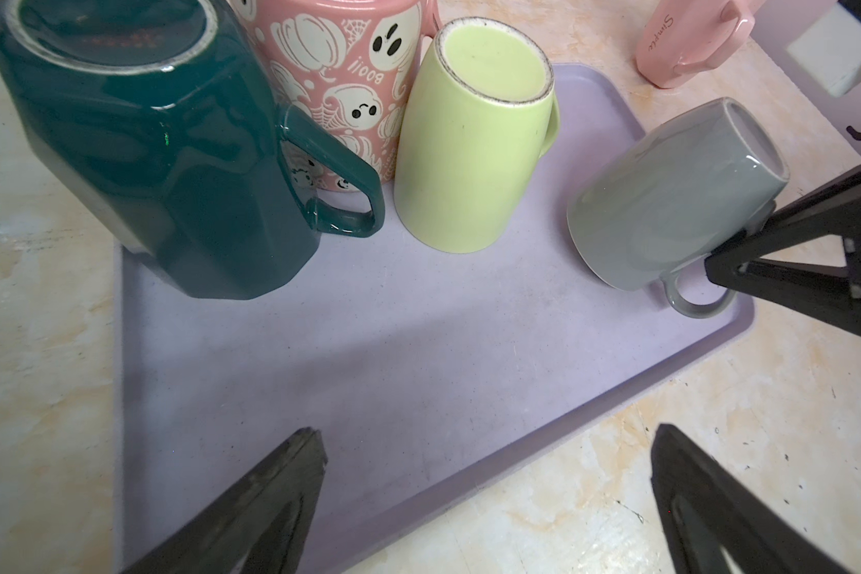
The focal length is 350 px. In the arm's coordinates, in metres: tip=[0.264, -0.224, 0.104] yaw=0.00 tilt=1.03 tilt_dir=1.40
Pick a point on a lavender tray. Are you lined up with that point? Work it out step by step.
Lavender tray: pixel (445, 360)
Where the gripper would land, going straight down: (433, 457)
Gap right in the image ≈ 0.004 m
Gap up in the image ≈ 0.044 m
Image right, in the arm's axes = (cos(yaw), sin(yaw)) = (cos(0.00), sin(0.00)) = (1.000, 0.000)
Image up, in the arm's axes = (-sin(yaw), cos(yaw)) = (0.000, 1.000)
Move = gap right × image right + gap up × image up = 0.004 × (1.000, 0.000) + 0.044 × (0.000, 1.000) = (0.004, 0.044) m
New position = tip + move = (0.264, -0.224) + (0.004, 0.044) = (0.268, -0.180) m
Distance to move = √(0.004² + 0.044²) = 0.044 m
Lined up (within 0.02 m)? 0.044 ≥ 0.02, so no
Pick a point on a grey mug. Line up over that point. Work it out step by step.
Grey mug: pixel (692, 187)
Where the gripper would land, going straight down: (433, 457)
Gap right in the image ≈ 0.111 m
Gap up in the image ≈ 0.111 m
Image right, in the arm's axes = (cos(yaw), sin(yaw)) = (cos(0.00), sin(0.00)) = (1.000, 0.000)
Image up, in the arm's axes = (-sin(yaw), cos(yaw)) = (0.000, 1.000)
Move = gap right × image right + gap up × image up = 0.111 × (1.000, 0.000) + 0.111 × (0.000, 1.000) = (0.111, 0.111) m
New position = tip + move = (0.264, -0.224) + (0.111, 0.111) = (0.375, -0.113) m
Distance to move = √(0.111² + 0.111²) = 0.157 m
Lined up before moving (within 0.02 m)? 0.157 ≥ 0.02, so no
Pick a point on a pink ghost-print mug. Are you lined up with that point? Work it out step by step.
Pink ghost-print mug: pixel (336, 18)
Where the gripper would land, going straight down: (433, 457)
Gap right in the image ≈ -0.064 m
Gap up in the image ≈ 0.136 m
Image right, in the arm's axes = (cos(yaw), sin(yaw)) = (cos(0.00), sin(0.00)) = (1.000, 0.000)
Image up, in the arm's axes = (-sin(yaw), cos(yaw)) = (0.000, 1.000)
Move = gap right × image right + gap up × image up = -0.064 × (1.000, 0.000) + 0.136 × (0.000, 1.000) = (-0.064, 0.136) m
New position = tip + move = (0.264, -0.224) + (-0.064, 0.136) = (0.200, -0.088) m
Distance to move = √((-0.064)² + 0.136²) = 0.150 m
Lined up (within 0.02 m)? 0.150 ≥ 0.02, so no
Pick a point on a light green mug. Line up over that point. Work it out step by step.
Light green mug: pixel (483, 112)
Where the gripper would land, going straight down: (433, 457)
Gap right in the image ≈ -0.002 m
Gap up in the image ≈ 0.117 m
Image right, in the arm's axes = (cos(yaw), sin(yaw)) = (cos(0.00), sin(0.00)) = (1.000, 0.000)
Image up, in the arm's axes = (-sin(yaw), cos(yaw)) = (0.000, 1.000)
Move = gap right × image right + gap up × image up = -0.002 × (1.000, 0.000) + 0.117 × (0.000, 1.000) = (-0.002, 0.117) m
New position = tip + move = (0.264, -0.224) + (-0.002, 0.117) = (0.262, -0.107) m
Distance to move = √((-0.002)² + 0.117²) = 0.117 m
Lined up before moving (within 0.02 m)? 0.117 ≥ 0.02, so no
